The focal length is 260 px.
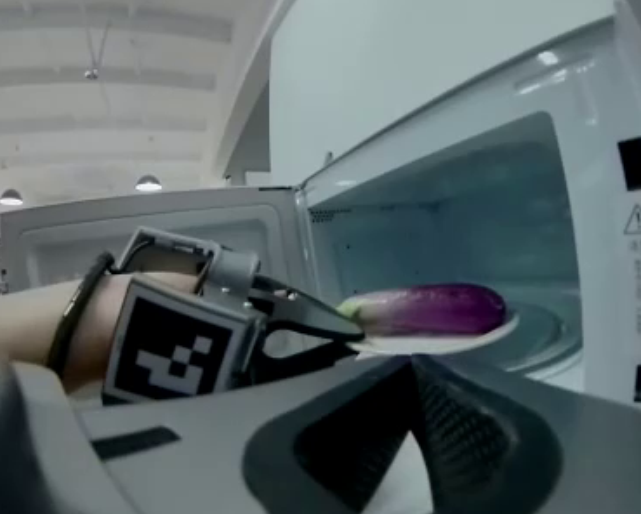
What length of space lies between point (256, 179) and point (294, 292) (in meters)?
5.087

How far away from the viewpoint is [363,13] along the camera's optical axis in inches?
26.22

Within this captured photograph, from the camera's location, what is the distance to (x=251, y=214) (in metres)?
0.297

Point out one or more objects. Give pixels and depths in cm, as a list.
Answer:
- eggplant [429,304]: 20.4 cm

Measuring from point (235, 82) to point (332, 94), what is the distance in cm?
202.9

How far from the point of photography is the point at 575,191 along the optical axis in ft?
0.235

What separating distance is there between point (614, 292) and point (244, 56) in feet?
9.168

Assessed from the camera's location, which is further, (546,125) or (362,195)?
(362,195)

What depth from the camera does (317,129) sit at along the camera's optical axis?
1005mm

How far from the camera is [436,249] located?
408mm

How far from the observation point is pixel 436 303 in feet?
0.660

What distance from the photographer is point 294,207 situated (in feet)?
1.028

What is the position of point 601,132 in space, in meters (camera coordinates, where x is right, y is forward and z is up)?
(0.106, 0.055, 0.048)

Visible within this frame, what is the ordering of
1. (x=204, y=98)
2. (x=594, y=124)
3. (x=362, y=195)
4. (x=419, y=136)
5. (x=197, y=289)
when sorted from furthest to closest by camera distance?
(x=204, y=98)
(x=362, y=195)
(x=197, y=289)
(x=419, y=136)
(x=594, y=124)

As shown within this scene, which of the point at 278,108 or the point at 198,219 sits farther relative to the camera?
the point at 278,108

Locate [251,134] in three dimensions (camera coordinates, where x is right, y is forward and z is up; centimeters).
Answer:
(-96.6, 331.3, 153.6)

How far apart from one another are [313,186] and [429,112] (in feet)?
0.567

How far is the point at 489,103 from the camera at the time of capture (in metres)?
0.097
